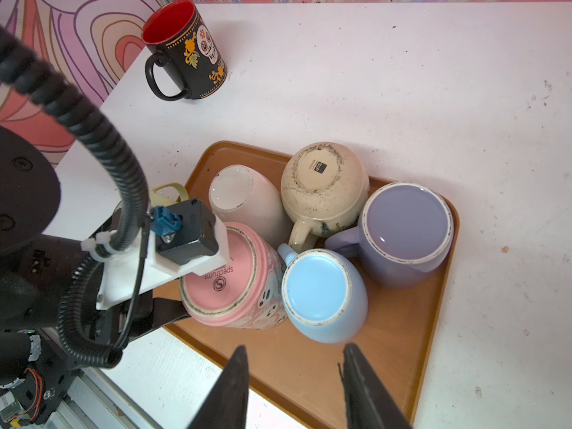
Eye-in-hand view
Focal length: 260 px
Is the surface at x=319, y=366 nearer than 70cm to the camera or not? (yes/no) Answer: yes
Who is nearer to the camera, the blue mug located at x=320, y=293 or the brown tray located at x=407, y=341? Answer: the blue mug
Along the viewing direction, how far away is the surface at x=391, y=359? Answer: roughly 26.4cm
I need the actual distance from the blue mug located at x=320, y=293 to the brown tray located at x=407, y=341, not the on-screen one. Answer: roughly 12.9cm
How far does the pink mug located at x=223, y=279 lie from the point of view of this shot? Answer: roughly 22.4cm
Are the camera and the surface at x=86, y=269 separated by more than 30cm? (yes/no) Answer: no
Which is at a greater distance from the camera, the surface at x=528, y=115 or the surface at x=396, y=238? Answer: the surface at x=528, y=115
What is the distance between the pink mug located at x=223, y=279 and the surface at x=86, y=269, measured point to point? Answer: roughly 9.4cm
